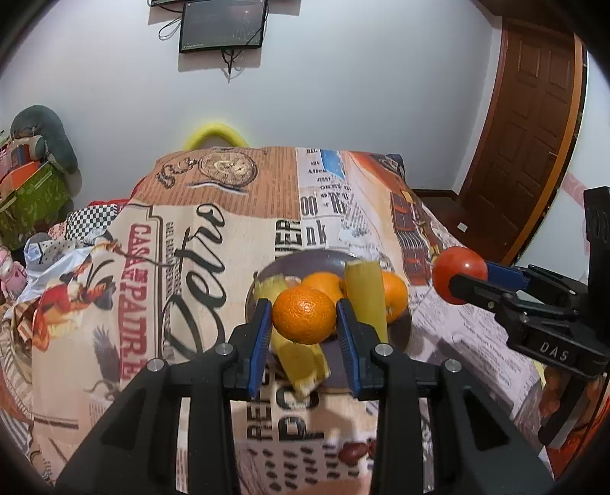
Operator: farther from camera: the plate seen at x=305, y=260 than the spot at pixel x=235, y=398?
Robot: Yes
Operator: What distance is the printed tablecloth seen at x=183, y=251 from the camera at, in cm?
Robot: 29.0 cm
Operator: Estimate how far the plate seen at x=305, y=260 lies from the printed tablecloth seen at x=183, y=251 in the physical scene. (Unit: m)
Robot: 0.169 m
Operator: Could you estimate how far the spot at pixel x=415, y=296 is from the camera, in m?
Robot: 0.299 m
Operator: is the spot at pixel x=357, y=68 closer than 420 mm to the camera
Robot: No
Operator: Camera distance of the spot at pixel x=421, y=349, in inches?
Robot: 9.4 in
